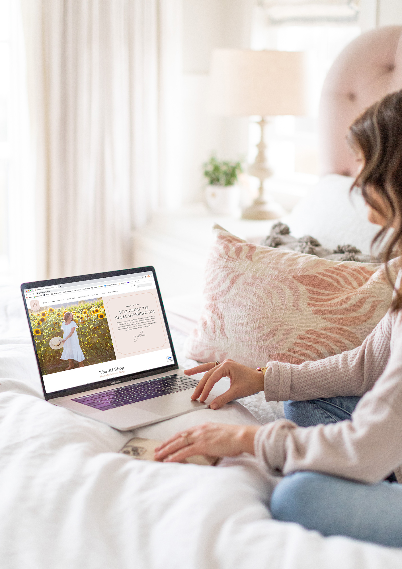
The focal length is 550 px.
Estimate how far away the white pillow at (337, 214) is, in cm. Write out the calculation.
Edges: (288, 226), (379, 226)
Physical size: about 27.3 cm
Size in pixels = 379 - 288 = 91 px
Distance from the camera = focal length * physical size / size in pixels = 550 * 27.3 / 91 = 165.0 cm
